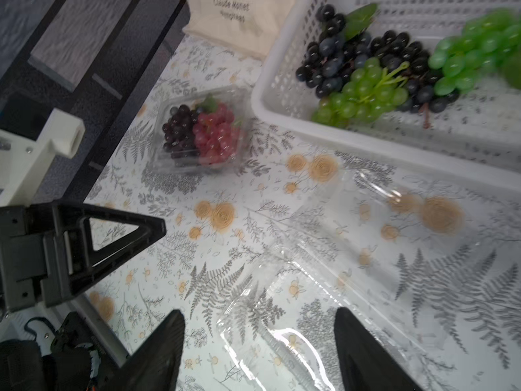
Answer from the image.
How much space is there between your fingertips and the bright green grapes at [484, 44]? Reply in plain English. It measures 35.0 centimetres.
